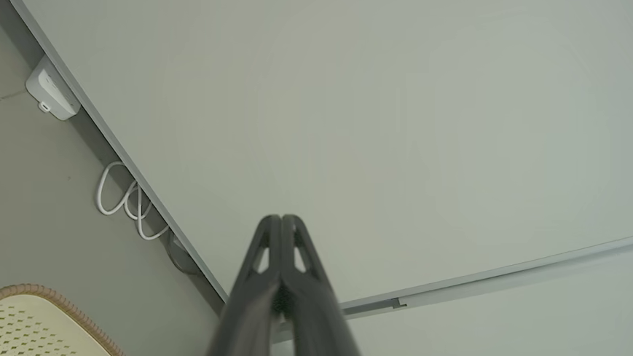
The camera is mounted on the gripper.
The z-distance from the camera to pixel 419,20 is 0.584m.
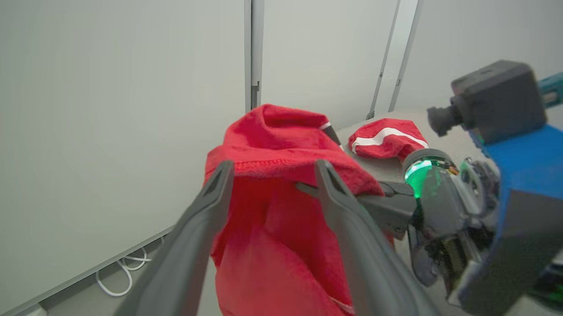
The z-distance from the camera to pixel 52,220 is 0.451m.
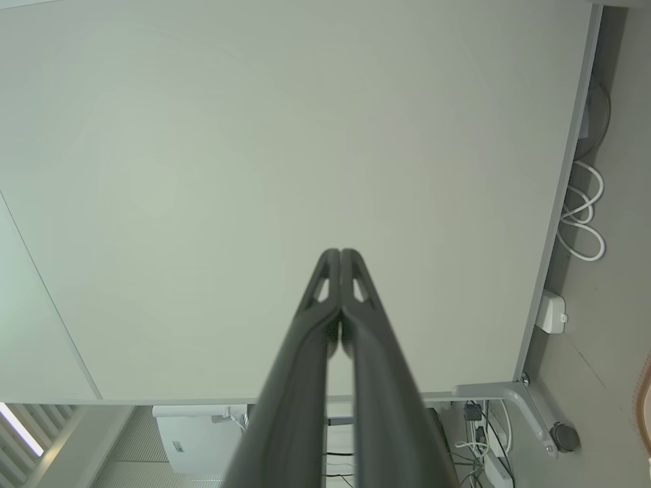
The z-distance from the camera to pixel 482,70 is 0.551m.
